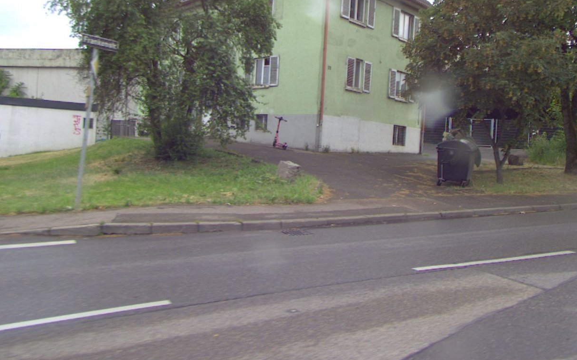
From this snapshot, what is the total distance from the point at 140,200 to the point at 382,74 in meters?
15.8

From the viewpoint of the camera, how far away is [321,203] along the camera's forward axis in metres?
10.5

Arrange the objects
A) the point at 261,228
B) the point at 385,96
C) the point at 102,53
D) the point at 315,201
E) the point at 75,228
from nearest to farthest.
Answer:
1. the point at 75,228
2. the point at 261,228
3. the point at 315,201
4. the point at 102,53
5. the point at 385,96

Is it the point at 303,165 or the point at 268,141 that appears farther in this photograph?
the point at 268,141

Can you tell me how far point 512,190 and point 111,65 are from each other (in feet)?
40.0

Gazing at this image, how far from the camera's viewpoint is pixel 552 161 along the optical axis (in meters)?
22.5

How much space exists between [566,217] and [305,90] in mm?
11404

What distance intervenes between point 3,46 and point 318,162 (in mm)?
45052

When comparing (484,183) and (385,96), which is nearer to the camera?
(484,183)

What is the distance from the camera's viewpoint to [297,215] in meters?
8.99

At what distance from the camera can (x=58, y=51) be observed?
45.3m

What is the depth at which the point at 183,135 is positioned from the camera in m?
15.4

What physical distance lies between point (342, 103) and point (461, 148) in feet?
23.2

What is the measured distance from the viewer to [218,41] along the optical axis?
1351 centimetres

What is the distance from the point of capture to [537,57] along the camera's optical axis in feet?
39.0

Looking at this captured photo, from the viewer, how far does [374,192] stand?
12.4 m

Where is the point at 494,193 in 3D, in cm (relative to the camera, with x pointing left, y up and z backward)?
(-571, -34, -1322)

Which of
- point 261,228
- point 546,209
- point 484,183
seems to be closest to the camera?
point 261,228

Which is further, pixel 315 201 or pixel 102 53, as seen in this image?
pixel 102 53

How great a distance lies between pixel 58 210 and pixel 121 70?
215 inches

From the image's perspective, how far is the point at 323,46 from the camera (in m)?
19.2

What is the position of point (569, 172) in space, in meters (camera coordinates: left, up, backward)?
(-10.32, 0.26, -17.58)

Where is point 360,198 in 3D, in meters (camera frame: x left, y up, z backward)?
(-1.70, -0.42, -11.28)
